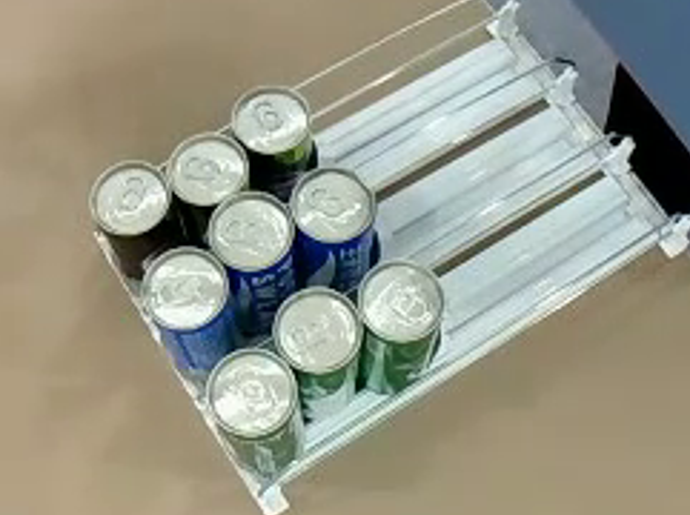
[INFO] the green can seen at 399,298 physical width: 4.3cm
